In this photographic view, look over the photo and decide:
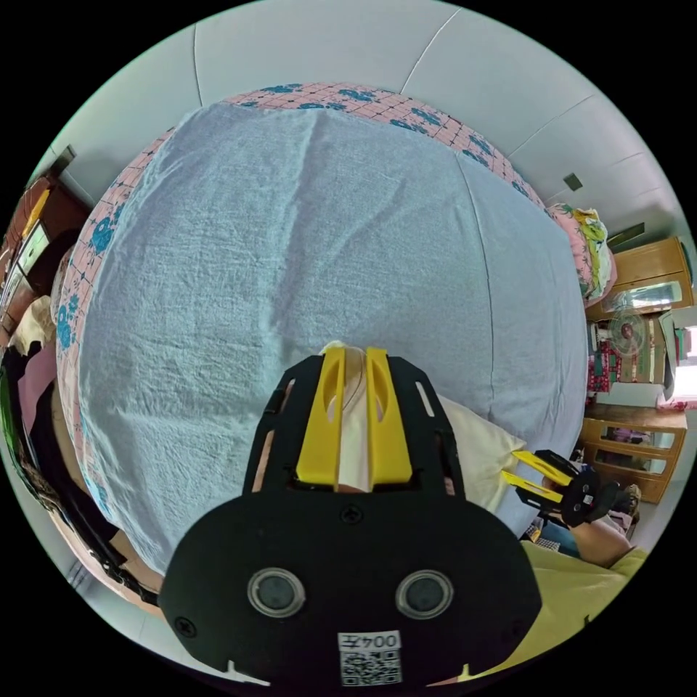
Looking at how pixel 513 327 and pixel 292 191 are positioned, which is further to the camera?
pixel 513 327

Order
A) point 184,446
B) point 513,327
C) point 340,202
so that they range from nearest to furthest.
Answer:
point 184,446 → point 340,202 → point 513,327

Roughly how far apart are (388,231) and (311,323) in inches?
7.70

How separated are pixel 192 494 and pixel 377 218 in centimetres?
52.1

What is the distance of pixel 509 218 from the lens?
1.248 ft

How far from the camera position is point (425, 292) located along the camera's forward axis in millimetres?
301

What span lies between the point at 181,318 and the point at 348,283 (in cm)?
23.7

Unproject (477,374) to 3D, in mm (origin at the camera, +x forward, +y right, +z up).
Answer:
(321, 225, -34)

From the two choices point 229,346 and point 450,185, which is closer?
point 229,346

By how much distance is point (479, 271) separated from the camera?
1.095 ft

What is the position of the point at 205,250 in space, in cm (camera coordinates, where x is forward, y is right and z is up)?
(22.5, -20.5, 14.8)

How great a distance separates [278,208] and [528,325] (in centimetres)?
55.8

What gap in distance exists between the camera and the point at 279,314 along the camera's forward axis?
0.25 meters

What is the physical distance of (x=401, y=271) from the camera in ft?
0.96

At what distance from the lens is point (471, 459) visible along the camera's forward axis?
0.997ft

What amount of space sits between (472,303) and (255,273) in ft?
1.17

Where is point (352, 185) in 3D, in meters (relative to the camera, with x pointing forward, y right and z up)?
(0.278, 0.004, 0.289)

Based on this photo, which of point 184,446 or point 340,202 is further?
point 340,202

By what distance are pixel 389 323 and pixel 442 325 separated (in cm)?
9.5

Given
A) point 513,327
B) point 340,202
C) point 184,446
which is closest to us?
point 184,446

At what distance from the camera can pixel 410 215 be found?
0.991ft

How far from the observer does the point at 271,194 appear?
24.6 cm

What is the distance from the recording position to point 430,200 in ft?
1.03
